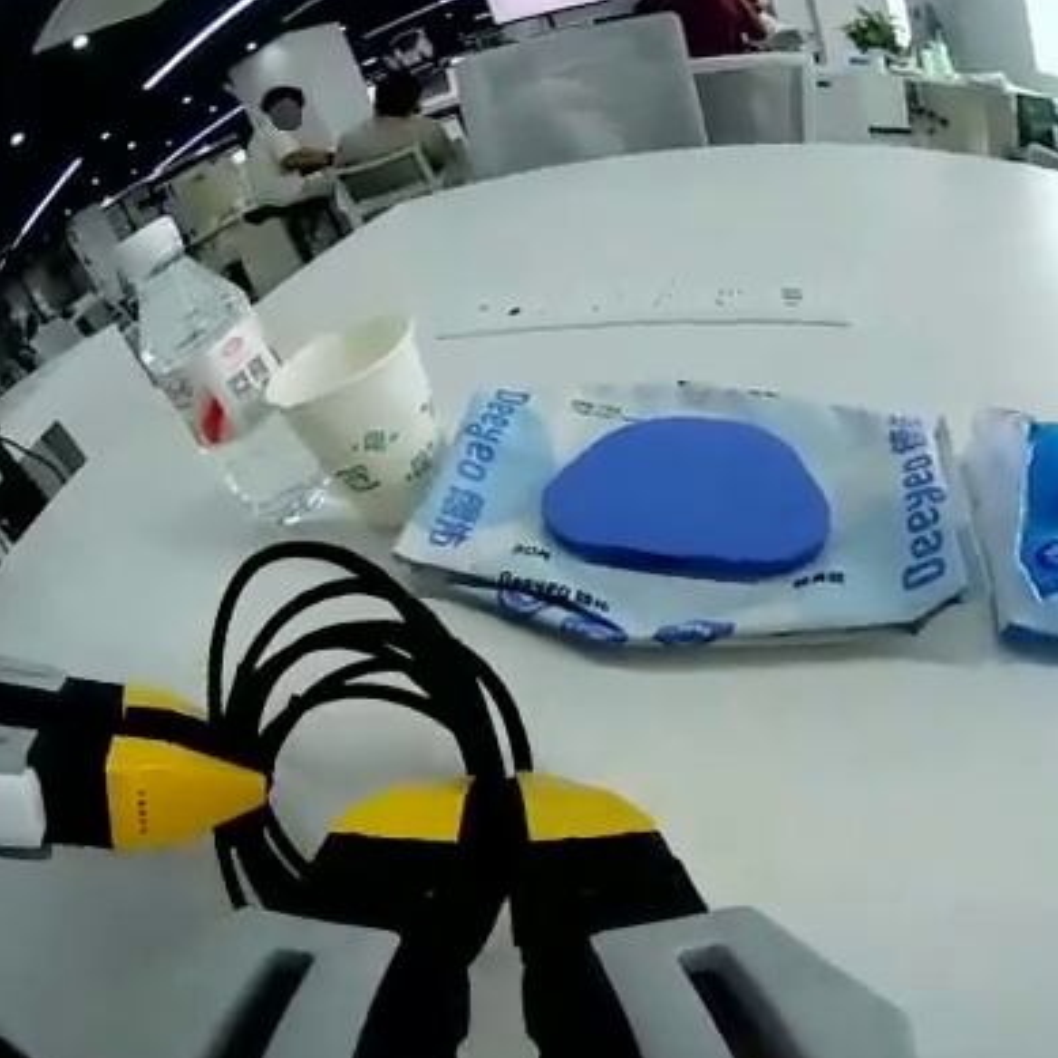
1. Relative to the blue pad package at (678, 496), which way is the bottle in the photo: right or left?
left
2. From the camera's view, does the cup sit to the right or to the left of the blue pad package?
left
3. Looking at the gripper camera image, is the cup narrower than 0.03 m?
no
